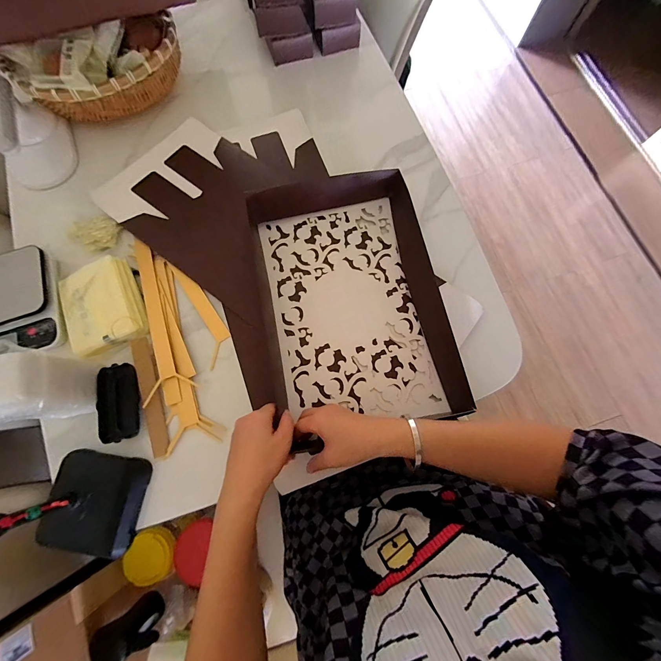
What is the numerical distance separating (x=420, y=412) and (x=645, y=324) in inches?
55.44

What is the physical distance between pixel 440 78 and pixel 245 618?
6.802 ft

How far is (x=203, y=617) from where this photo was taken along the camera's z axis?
0.295 m

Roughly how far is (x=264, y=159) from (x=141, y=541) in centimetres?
73.6

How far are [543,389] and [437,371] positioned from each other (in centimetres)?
99.4

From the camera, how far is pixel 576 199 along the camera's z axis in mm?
1438

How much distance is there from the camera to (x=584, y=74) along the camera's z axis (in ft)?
5.274

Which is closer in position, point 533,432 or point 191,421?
point 533,432

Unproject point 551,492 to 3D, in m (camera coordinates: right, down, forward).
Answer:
(0.220, 0.162, 0.306)

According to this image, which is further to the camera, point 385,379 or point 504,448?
point 385,379

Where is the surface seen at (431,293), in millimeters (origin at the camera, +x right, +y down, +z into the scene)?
(153, -56, 463)

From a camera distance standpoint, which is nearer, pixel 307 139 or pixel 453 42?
pixel 307 139

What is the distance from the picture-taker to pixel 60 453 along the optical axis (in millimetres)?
454

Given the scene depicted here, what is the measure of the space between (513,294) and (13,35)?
5.129 ft

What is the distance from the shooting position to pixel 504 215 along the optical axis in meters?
1.410

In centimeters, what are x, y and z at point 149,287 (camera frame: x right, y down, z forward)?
(-29.9, -7.2, 50.8)

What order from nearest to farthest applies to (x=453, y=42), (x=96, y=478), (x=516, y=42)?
(x=96, y=478)
(x=453, y=42)
(x=516, y=42)

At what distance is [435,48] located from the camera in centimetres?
152.6

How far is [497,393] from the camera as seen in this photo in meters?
1.165

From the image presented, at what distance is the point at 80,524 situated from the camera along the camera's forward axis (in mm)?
409

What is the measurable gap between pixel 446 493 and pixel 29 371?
0.527 metres

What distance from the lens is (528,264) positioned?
134.1cm

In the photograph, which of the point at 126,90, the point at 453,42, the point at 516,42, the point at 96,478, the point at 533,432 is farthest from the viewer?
the point at 516,42
